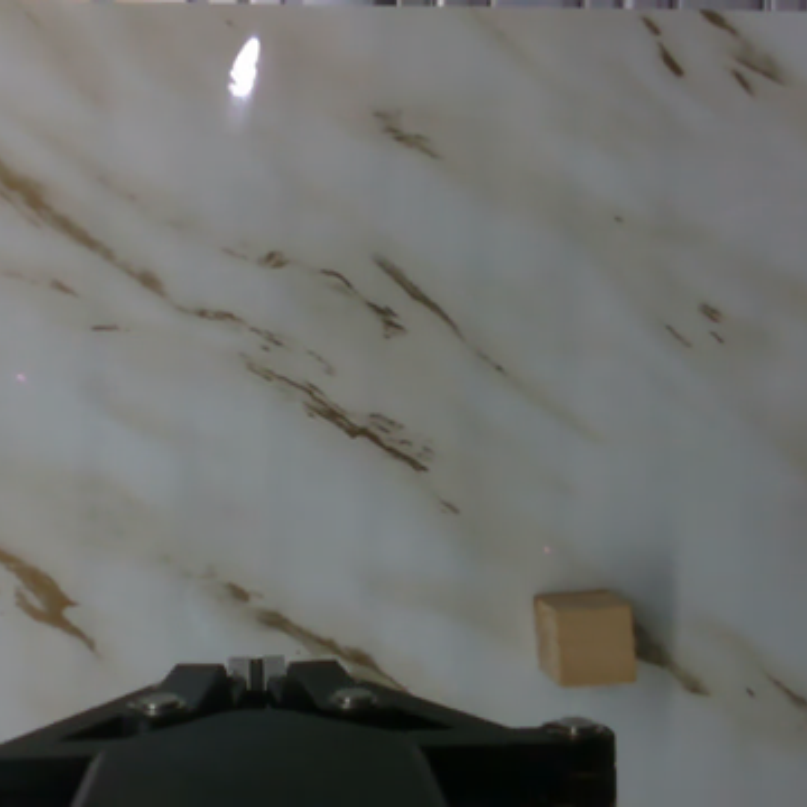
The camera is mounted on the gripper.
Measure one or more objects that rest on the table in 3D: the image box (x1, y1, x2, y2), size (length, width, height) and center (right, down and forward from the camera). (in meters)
wooden cube: [534, 590, 637, 686]; [0.033, 0.032, 0.033]; [0.069, 0.090, 0.417] m

